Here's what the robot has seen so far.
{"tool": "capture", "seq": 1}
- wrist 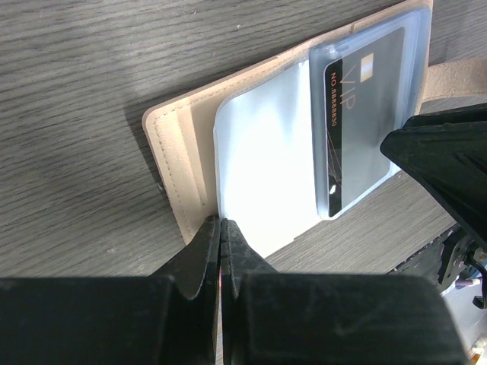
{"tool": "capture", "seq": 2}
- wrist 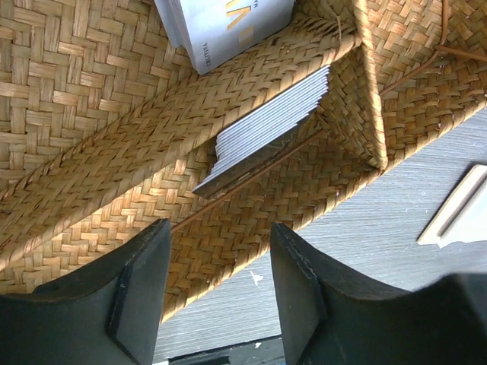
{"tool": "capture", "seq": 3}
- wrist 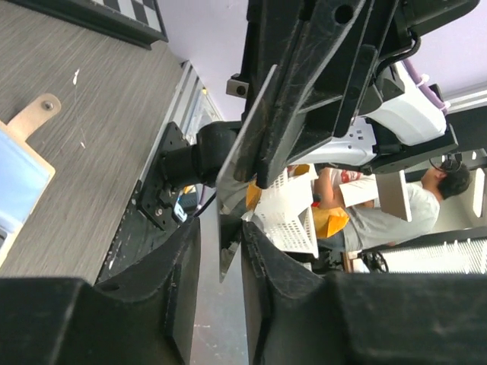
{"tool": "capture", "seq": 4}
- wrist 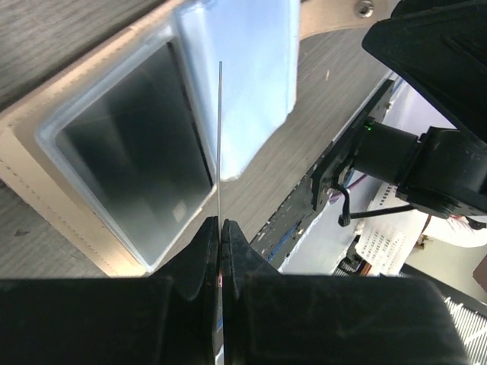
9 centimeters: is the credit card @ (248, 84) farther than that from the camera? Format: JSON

{"value": true}

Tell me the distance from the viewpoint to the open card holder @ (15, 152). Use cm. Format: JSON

{"value_cm": 8.9}

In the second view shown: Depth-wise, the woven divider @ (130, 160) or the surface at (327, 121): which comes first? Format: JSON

{"value": "woven divider @ (130, 160)"}

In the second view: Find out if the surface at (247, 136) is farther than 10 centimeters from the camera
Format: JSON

{"value": true}

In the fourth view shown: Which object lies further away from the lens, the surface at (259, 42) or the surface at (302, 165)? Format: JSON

{"value": "surface at (302, 165)"}

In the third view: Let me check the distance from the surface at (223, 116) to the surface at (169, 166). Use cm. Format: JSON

{"value_cm": 35.7}

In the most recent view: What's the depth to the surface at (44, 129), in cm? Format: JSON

{"value_cm": 9.1}

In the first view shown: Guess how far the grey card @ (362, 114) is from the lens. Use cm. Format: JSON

{"value_cm": 16.7}

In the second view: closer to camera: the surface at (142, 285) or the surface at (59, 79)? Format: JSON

{"value": "surface at (142, 285)"}

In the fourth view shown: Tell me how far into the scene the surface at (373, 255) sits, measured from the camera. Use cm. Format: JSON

{"value_cm": 86.9}

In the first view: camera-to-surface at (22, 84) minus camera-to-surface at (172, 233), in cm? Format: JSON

{"value_cm": -5.4}

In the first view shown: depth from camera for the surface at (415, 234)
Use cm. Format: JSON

{"value_cm": 29.7}

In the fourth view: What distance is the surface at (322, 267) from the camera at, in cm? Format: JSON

{"value_cm": 65.9}

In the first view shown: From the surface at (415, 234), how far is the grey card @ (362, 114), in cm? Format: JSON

{"value_cm": 17.9}

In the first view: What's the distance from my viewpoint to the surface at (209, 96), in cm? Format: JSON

{"value_cm": 12.1}

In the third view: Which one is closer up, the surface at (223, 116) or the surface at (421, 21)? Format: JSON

{"value": "surface at (421, 21)"}

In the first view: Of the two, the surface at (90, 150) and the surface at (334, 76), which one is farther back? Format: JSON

{"value": "surface at (334, 76)"}

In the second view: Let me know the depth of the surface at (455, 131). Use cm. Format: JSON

{"value_cm": 30.1}

